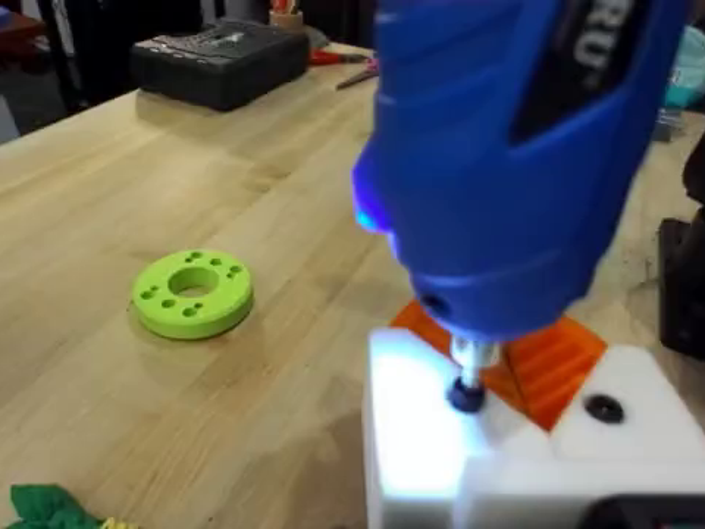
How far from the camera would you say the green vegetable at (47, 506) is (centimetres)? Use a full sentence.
From the viewpoint of this photo, the green vegetable at (47, 506) is 25.6 cm away.

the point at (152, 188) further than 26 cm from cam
Yes

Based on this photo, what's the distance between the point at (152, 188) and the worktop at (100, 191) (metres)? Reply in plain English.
Straight-line distance, the point at (152, 188) to the worktop at (100, 191): 0.050 m.

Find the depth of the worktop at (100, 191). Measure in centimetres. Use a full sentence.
The worktop at (100, 191) sits 54.1 cm from the camera.

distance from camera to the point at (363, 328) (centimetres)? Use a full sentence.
In this image, the depth of the point at (363, 328) is roughly 40.6 cm.

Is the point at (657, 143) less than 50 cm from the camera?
No

